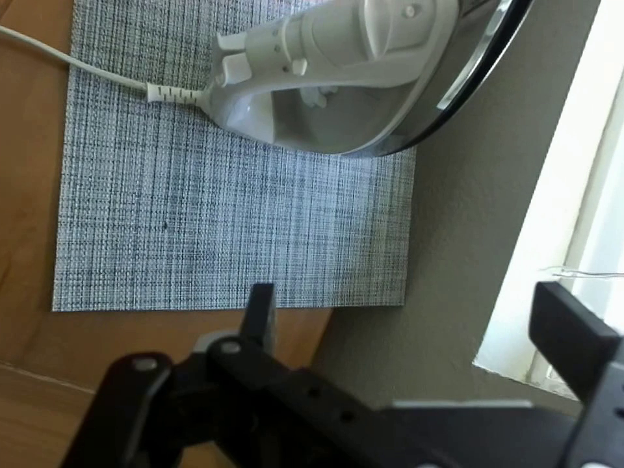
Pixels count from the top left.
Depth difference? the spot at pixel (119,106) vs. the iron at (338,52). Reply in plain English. That's about 11.1 centimetres.
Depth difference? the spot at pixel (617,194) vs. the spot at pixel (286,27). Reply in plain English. That's about 23.6 centimetres.
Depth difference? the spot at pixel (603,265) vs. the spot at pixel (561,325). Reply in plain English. That's about 34.6 centimetres.
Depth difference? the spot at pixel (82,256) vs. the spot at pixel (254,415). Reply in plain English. That's about 24.7 centimetres.
